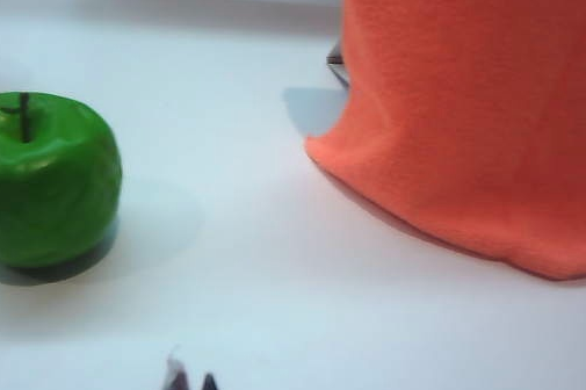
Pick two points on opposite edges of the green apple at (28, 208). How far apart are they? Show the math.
Physical size ≈ 8.1 cm
Edges: (28, 93), (28, 272)
Size in pixels = 272 − 93 = 179 px
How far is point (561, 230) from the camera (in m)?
0.309
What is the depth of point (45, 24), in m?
0.474
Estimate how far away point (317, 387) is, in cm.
22.8
